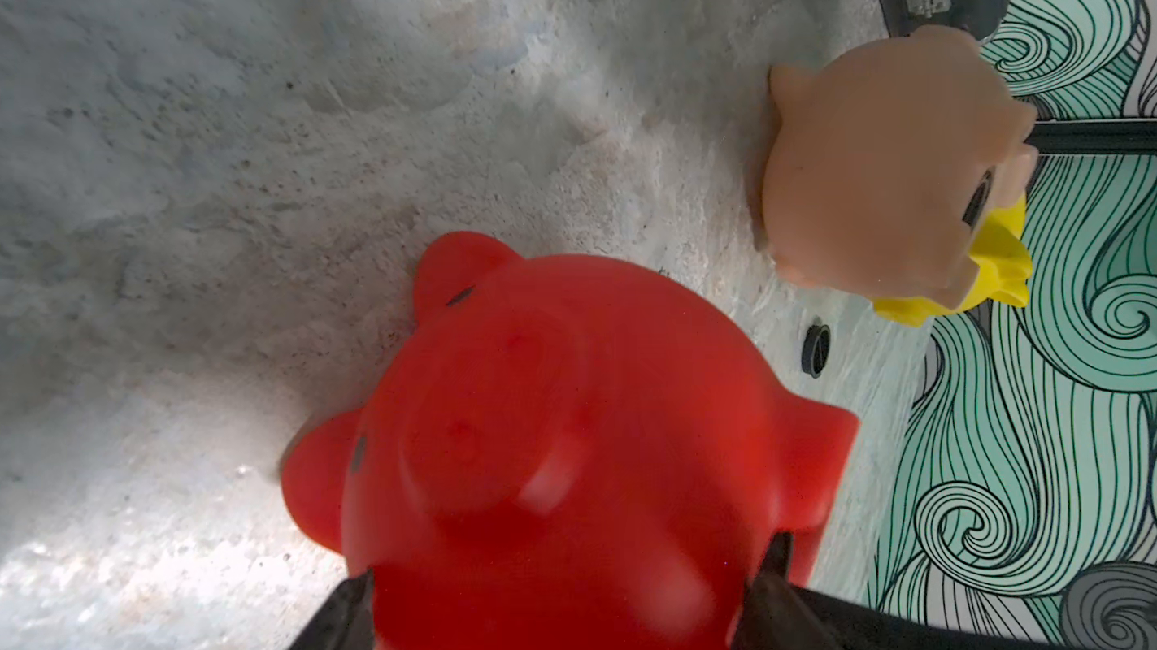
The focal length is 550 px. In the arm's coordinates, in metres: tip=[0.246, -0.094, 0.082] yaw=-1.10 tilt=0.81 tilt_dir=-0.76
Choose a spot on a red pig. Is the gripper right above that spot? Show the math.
Red pig: pixel (570, 469)
Spot straight below the gripper: (550, 594)
Gap right in the image ≈ 0.003 m
Gap up in the image ≈ 0.023 m
Image right, in the arm's axes = (cos(yaw), sin(yaw)) = (cos(-1.10), sin(-1.10)) = (0.454, -0.891)
Image up, in the arm's axes = (-sin(yaw), cos(yaw)) = (0.891, 0.454)
Move = gap right · image right + gap up · image up = 0.003 · (0.454, -0.891) + 0.023 · (0.891, 0.454) = (0.022, 0.008) m
Target = tip + move = (0.246, -0.094) + (0.022, 0.008) = (0.268, -0.086) m
Length of the move = √(0.022² + 0.008²) = 0.023 m
Lined up (within 0.02 m)? 0.023 ≥ 0.02, so no
